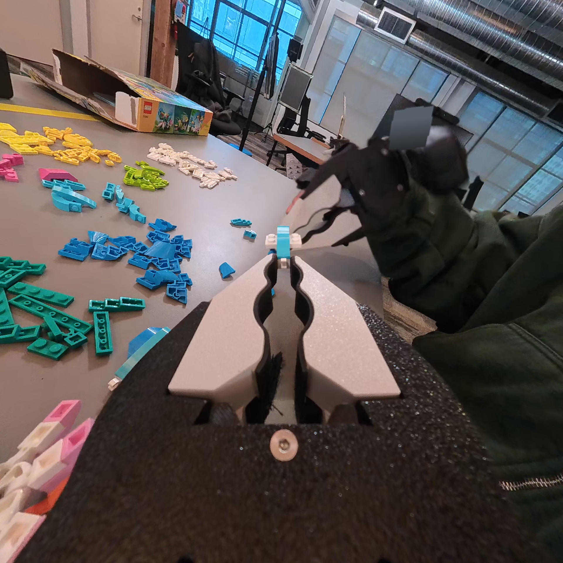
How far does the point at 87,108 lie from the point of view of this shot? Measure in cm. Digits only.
40.9
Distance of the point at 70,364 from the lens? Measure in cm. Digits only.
13.4
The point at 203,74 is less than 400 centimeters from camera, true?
yes
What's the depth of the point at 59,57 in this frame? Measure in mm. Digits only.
435
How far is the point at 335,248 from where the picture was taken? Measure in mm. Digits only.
437
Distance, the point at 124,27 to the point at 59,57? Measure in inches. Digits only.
191.2
